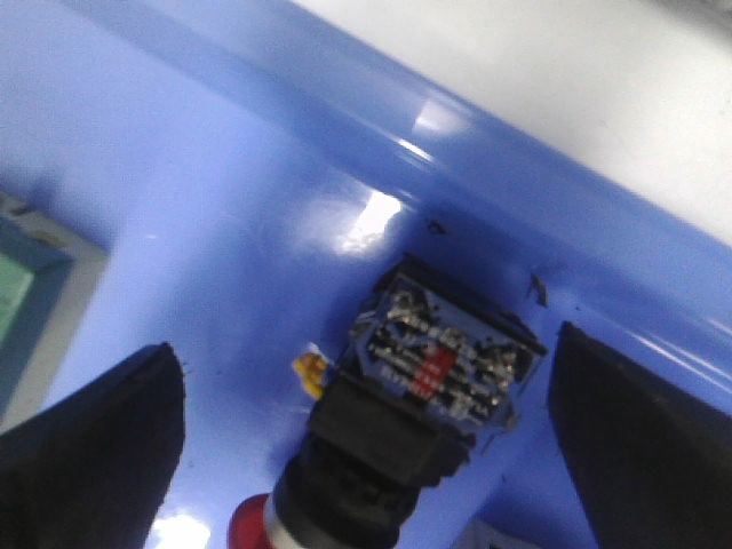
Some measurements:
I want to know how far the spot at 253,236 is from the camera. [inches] approx. 5.8 in
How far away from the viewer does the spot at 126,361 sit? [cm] approx. 9.7 cm
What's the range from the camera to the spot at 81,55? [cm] approx. 14.8 cm
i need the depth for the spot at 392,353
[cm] approx. 11.5 cm
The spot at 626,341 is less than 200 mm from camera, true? yes
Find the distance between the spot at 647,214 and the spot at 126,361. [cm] approx. 10.0 cm
